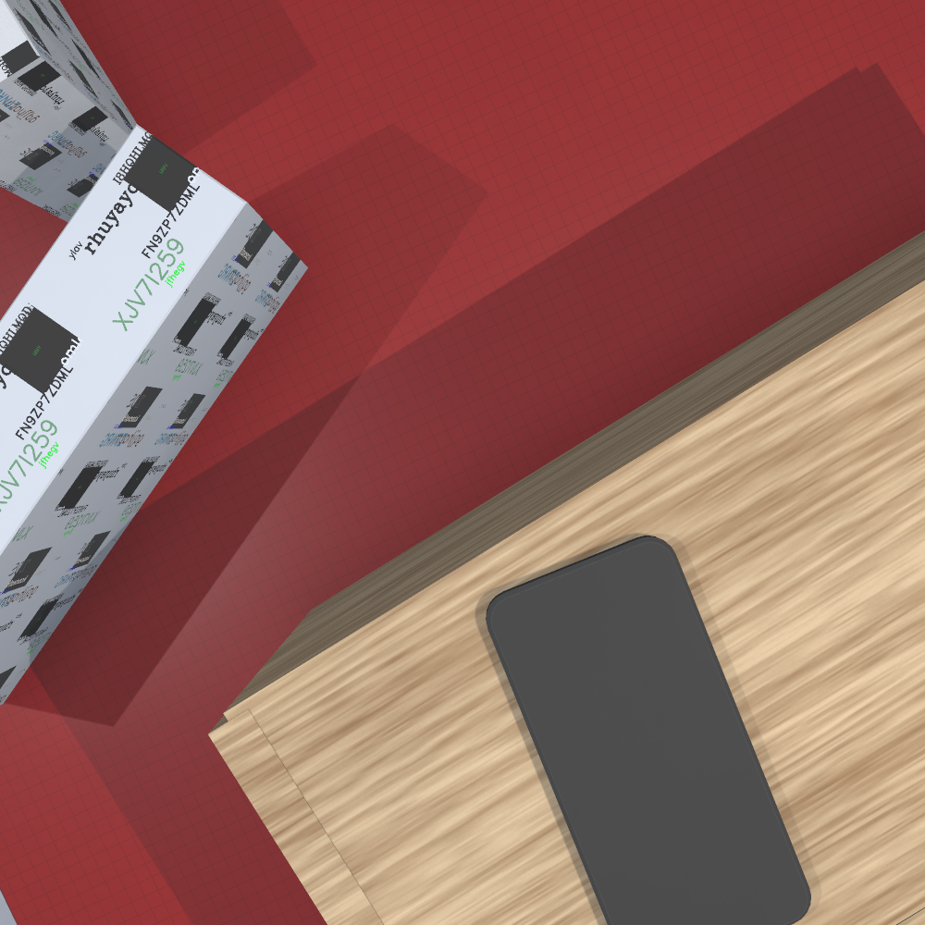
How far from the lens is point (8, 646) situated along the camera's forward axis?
1.910 ft

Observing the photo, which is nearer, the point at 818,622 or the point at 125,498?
the point at 818,622

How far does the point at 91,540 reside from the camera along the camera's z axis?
0.598m

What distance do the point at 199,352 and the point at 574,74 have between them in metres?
0.270

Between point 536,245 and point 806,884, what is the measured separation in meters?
0.375

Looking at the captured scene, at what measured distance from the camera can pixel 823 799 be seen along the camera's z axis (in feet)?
1.359

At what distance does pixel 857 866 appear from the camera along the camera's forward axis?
0.415 meters

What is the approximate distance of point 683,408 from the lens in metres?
0.487

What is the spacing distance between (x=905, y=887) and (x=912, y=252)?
294 millimetres

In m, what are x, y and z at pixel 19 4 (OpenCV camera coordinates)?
(-0.189, -0.195, 0.491)

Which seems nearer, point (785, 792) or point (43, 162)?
point (785, 792)

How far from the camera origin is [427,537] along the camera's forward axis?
0.654 m

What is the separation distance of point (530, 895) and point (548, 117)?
0.424 m

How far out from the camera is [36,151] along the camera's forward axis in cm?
53.7

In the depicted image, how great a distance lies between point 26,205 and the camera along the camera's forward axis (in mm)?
652

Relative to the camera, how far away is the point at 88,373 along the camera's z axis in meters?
0.467

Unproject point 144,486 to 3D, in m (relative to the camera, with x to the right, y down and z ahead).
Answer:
(-0.174, 0.013, 0.630)

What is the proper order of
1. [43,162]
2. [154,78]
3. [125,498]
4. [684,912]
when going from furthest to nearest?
[154,78]
[125,498]
[43,162]
[684,912]

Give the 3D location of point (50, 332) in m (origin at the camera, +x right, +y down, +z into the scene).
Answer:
(-0.167, -0.053, 0.467)

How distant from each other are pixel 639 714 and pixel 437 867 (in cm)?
9.2

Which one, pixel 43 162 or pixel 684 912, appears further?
pixel 43 162

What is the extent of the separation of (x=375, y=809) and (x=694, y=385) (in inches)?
10.57

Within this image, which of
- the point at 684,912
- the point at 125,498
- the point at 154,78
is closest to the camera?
the point at 684,912
